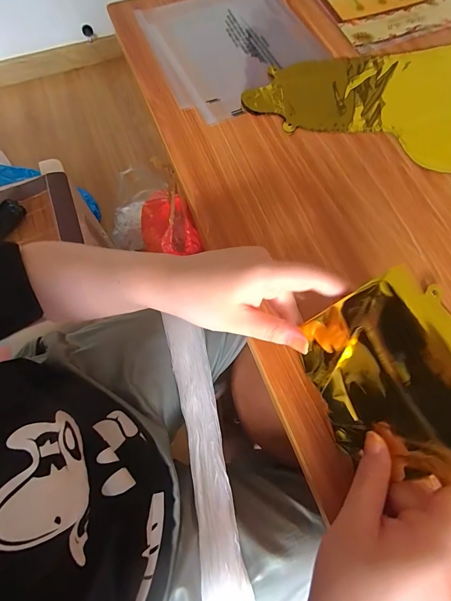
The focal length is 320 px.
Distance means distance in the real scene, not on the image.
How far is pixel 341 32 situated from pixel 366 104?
0.122 meters

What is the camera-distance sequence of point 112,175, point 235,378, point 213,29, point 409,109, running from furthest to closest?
point 112,175 > point 235,378 > point 213,29 > point 409,109

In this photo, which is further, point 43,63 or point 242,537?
point 43,63

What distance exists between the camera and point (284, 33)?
416 mm

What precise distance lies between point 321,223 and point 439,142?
173mm

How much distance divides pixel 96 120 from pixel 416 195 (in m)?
1.648

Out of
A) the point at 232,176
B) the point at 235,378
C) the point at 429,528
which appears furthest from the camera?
the point at 235,378

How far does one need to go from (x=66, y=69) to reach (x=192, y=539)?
70.08 inches

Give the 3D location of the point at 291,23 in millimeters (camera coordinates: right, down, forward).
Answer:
(89, -373, 417)

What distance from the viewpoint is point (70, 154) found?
5.374 feet

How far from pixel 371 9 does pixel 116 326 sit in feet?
1.924

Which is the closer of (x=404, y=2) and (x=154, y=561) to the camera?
(x=154, y=561)

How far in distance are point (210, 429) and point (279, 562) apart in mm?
181

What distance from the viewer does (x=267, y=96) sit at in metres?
0.378

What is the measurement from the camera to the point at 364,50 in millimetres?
404

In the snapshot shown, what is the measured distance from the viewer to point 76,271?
12.21 inches

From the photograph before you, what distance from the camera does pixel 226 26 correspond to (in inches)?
16.57

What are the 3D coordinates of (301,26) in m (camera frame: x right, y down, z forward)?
(0.103, -0.370, 0.418)

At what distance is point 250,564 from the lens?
0.400 m

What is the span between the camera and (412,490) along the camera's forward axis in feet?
0.698

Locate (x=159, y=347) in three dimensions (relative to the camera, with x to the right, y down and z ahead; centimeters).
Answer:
(-9.9, 7.2, 48.0)

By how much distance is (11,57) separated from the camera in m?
1.365

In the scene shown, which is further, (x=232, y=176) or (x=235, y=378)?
(x=235, y=378)
